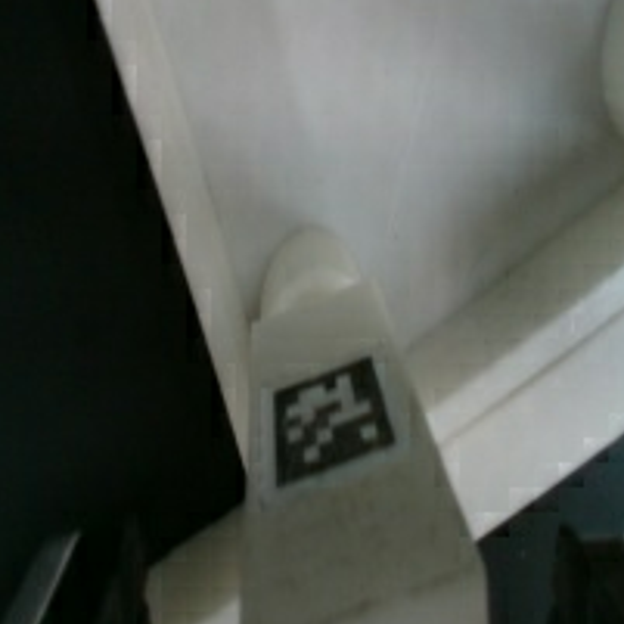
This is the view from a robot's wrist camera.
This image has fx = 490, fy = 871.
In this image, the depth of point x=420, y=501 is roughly 75mm.
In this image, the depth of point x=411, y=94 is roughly 145mm.
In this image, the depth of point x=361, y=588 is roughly 68mm.
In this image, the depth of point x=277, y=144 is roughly 144mm.
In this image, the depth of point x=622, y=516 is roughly 183mm.
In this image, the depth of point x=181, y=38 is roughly 136mm.
